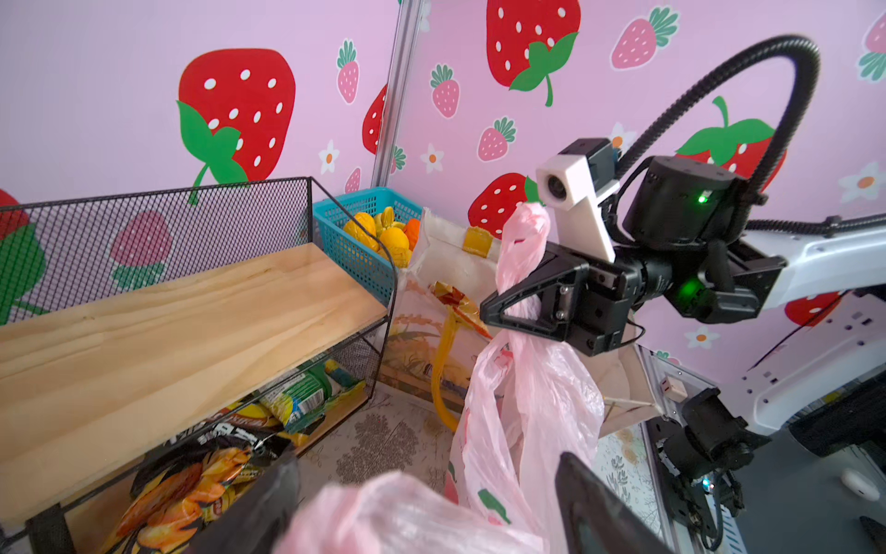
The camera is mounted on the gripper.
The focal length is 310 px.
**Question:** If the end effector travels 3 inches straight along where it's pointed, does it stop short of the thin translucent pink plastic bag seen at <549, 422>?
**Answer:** yes

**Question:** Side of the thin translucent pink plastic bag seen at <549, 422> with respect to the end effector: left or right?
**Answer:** right

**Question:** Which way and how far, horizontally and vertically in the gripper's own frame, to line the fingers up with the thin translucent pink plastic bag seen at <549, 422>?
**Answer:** 4.2 inches to the right, then 5.0 inches down

